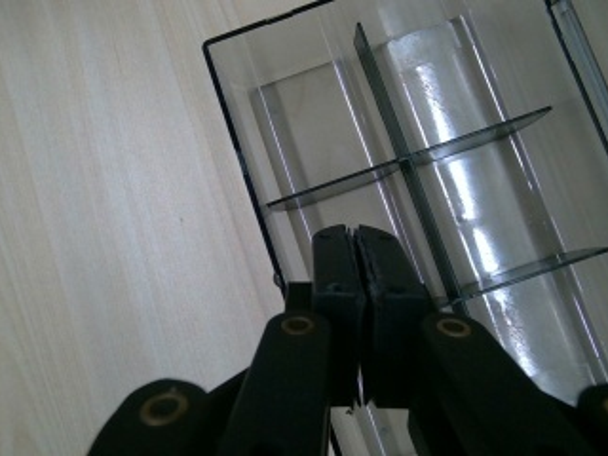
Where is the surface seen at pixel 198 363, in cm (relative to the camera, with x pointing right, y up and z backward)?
(-4.8, -6.2, -18.8)

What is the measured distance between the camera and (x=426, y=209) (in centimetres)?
17.9

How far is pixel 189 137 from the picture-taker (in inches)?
7.77

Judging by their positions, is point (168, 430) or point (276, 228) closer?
point (168, 430)

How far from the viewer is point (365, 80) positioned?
192mm

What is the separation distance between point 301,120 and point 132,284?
0.110 metres

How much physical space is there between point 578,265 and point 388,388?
14.8cm

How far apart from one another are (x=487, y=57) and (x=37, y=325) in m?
0.244

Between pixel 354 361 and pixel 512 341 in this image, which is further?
pixel 512 341

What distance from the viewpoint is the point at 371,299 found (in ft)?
0.248

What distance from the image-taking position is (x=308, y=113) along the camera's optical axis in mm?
193

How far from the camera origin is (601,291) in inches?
6.96

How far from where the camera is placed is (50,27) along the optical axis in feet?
0.683

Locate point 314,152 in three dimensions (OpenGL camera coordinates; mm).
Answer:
(5, 35, -191)

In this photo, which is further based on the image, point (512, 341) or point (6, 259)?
point (6, 259)

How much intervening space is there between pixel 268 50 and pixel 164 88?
5.4cm

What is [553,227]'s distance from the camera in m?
0.180

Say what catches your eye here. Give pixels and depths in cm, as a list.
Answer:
- box (498,171): 18.4 cm
